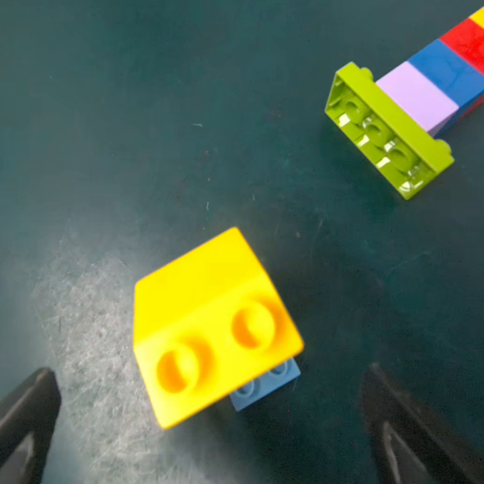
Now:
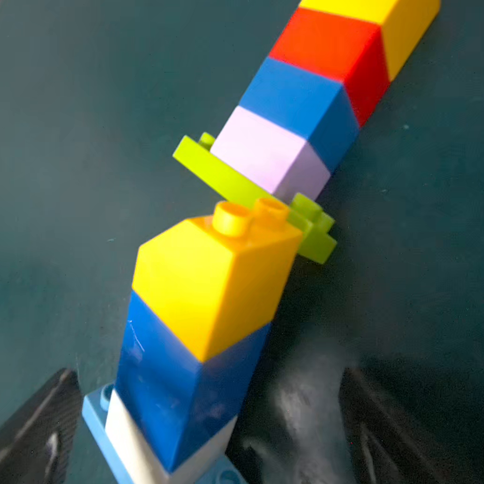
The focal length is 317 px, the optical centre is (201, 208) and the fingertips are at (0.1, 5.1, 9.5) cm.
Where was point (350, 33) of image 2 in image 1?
out of view
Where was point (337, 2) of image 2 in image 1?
out of view
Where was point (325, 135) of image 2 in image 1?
[465, 108]
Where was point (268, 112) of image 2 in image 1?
[433, 77]
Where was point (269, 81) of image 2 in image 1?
[437, 55]
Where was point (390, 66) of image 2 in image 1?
out of view
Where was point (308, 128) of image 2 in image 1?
[462, 101]
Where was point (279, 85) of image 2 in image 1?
[446, 64]
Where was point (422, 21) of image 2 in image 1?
out of view
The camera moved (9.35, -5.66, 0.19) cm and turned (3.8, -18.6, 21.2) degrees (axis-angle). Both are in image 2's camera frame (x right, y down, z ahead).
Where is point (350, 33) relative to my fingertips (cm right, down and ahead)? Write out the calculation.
Same point in image 1: out of view, so can't triangulate
Estimated depth ≈ 9.6 cm
Right of the camera ≈ 4.5 cm
Down from the camera ≈ -5.0 cm
Offset = (right, down, depth) - fingertips = (4.5, -5.0, 9.6) - (0.1, 5.1, 9.5) = (4.4, -10.1, 0.1) cm
Is that point where the fingertips would close? no
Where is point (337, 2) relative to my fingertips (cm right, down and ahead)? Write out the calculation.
Same point in image 1: out of view, so can't triangulate
Estimated depth ≈ 10.1 cm
Right of the camera ≈ 4.3 cm
Down from the camera ≈ -6.1 cm
Offset = (right, down, depth) - fingertips = (4.3, -6.1, 10.1) - (0.1, 5.1, 9.5) = (4.2, -11.2, 0.6) cm
Is that point where the fingertips would close? no
